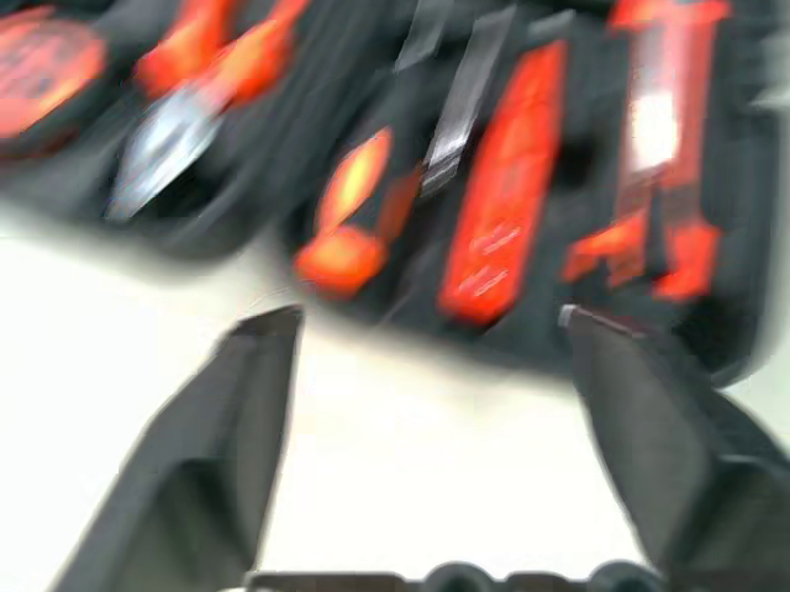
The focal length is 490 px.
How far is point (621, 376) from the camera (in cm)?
8.1
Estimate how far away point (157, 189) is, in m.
0.152
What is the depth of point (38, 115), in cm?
16.2
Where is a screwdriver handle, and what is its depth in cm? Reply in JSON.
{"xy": [363, 210], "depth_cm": 14.3}
